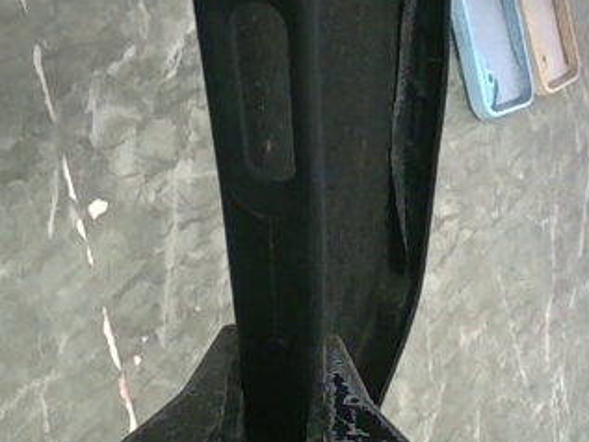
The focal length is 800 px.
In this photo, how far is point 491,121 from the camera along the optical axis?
1.737ft

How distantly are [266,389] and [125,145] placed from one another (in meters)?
0.230

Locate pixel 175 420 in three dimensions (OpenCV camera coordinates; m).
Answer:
(-0.015, 0.025, 0.098)

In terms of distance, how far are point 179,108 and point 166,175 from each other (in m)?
0.030

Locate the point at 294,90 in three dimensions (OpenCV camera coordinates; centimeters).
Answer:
(0.0, -1.3, 7.9)

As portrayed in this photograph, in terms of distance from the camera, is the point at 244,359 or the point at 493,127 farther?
the point at 493,127

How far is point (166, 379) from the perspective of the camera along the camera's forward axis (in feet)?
1.053

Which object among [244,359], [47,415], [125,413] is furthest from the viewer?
[125,413]

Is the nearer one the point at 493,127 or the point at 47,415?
the point at 47,415

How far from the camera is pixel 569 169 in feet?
1.983

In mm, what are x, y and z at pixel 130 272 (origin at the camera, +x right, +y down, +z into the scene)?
(-63, 20, 315)

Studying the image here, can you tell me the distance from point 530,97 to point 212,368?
0.480 metres

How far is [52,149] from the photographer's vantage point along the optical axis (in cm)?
29.8

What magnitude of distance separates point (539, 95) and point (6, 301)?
0.431 m

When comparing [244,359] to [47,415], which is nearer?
[244,359]

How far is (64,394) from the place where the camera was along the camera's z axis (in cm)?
28.9

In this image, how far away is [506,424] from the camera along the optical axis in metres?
0.499

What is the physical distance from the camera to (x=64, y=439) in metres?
0.287

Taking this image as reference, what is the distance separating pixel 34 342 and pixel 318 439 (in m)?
0.212

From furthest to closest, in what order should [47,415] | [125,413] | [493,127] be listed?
1. [493,127]
2. [125,413]
3. [47,415]

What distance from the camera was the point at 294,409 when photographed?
0.105m

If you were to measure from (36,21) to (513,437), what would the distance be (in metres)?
0.377

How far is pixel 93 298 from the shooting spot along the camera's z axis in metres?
0.302
